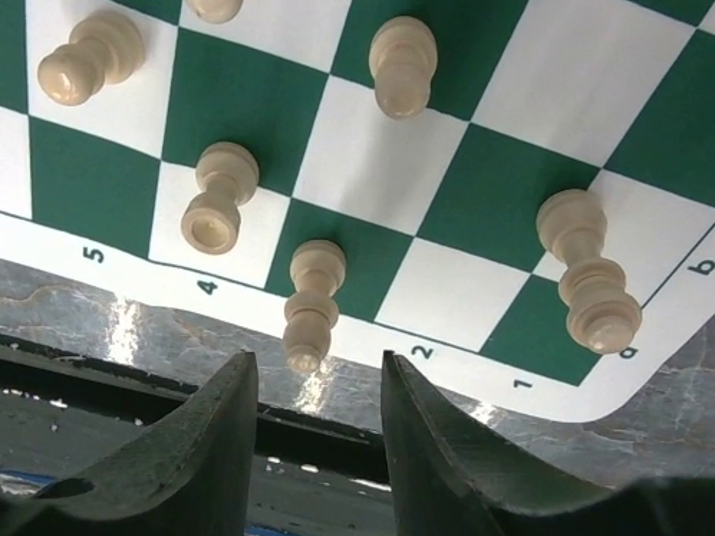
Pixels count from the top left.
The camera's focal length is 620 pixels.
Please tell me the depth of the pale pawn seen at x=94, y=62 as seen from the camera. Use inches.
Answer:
5.3
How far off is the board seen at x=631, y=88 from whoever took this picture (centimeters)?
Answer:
14.5
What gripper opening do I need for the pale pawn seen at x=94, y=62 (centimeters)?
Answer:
1.4
